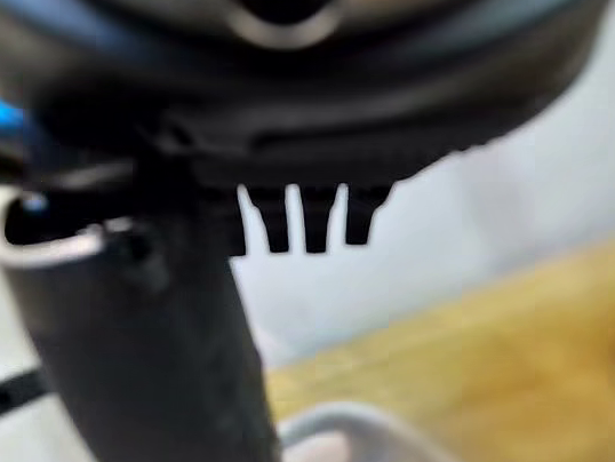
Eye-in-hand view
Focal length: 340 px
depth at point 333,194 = 10.9 centimetres
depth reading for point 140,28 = 4.2 centimetres
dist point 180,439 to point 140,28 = 6.3 centimetres
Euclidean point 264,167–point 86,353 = 4.0 centimetres
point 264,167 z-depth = 6.2 centimetres
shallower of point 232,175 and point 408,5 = Point 408,5
